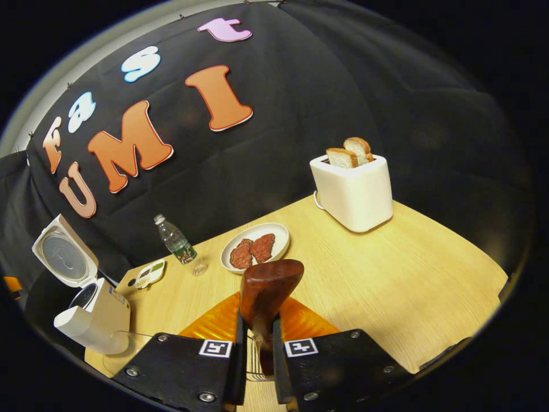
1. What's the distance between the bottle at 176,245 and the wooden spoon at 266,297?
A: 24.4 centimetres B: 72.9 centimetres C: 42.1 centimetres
C
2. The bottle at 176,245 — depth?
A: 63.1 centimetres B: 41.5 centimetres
B
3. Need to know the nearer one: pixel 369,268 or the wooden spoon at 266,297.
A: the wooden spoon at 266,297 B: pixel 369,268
A
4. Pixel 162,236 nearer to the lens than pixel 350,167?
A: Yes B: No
B
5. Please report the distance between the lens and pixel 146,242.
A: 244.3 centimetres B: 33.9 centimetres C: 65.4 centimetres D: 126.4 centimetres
C
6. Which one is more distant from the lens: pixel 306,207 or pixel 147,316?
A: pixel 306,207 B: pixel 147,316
A
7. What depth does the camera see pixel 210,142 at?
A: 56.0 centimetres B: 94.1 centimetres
A
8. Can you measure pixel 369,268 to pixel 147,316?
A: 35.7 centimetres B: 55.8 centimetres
B
